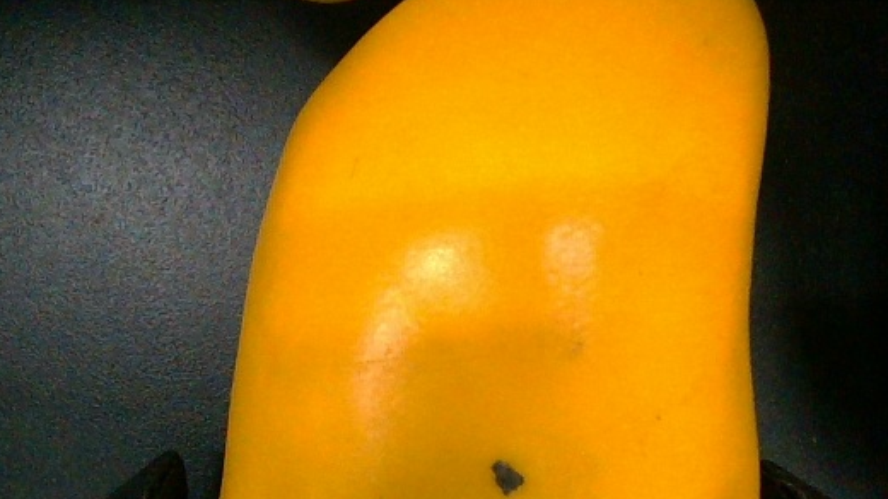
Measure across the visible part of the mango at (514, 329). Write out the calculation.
Actual span ≈ 5.5 cm
Opposite edges: (243, 324), (748, 335)
Span in the image = √((748 - 243)² + (335 - 324)²) = 505 px
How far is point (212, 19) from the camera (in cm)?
10.6
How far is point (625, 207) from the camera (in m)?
0.066
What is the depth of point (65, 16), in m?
0.106
